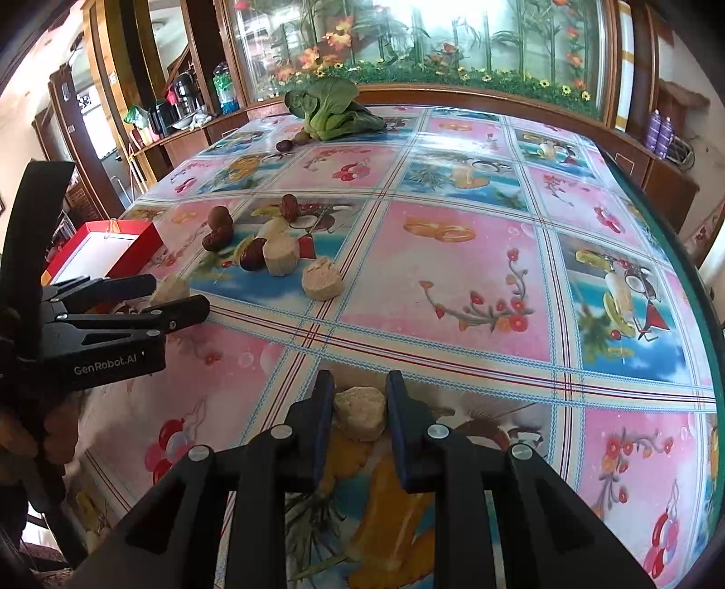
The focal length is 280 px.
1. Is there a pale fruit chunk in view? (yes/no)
yes
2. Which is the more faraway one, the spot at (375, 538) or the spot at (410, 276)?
spot at (410, 276)
